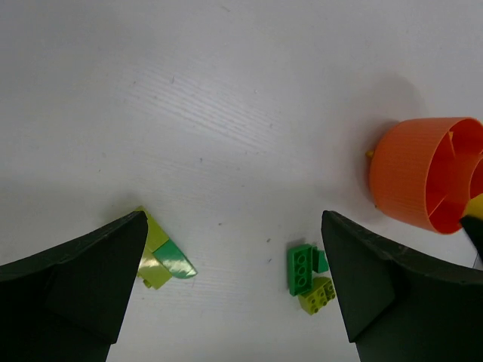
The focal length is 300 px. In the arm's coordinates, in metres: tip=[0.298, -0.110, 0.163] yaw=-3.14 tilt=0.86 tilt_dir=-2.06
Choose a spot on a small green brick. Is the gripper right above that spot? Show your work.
Small green brick: at (299, 256)
Going straight down, the gripper lands at: (161, 180)
Error right in the image: about 0.165 m
Error up in the image: about -0.107 m
Image right, in the arm's axes = (cos(yaw), sin(yaw)) = (cos(-3.14), sin(-3.14)) = (-1.000, -0.002)
Image up, in the arm's axes = (-sin(yaw), cos(yaw)) = (0.002, -1.000)
Move = error right * image right + error up * image up = 0.165 * (-1.000, -0.002) + (-0.107) * (0.002, -1.000) = (-0.165, 0.107) m
New position = tip + move = (0.298, -0.110) + (-0.165, 0.107) = (0.133, -0.003) m
Length of the move = sqrt((-0.165)^2 + 0.107^2) = 0.197 m
Lined up (within 0.02 m)? 0.197 >= 0.02, so no
